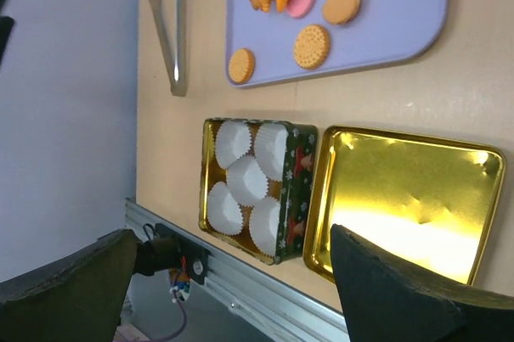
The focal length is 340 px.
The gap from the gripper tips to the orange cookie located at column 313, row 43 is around 30.9 centimeters.
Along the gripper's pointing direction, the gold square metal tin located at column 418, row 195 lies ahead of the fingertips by 11.6 centimeters.
